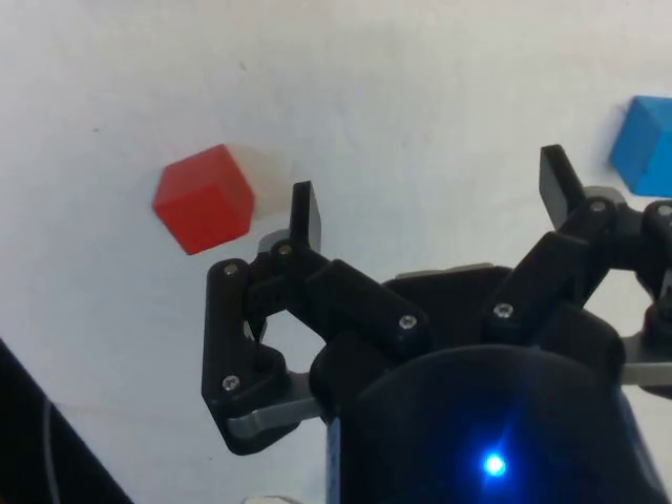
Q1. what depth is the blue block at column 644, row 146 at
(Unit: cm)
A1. 41.7

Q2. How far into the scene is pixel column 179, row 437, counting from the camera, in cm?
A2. 68.3

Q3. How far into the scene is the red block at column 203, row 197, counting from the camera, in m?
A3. 0.420

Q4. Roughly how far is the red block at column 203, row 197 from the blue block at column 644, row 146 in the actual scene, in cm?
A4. 28.9

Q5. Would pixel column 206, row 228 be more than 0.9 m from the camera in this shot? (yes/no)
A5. no

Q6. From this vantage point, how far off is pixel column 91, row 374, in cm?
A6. 61.3

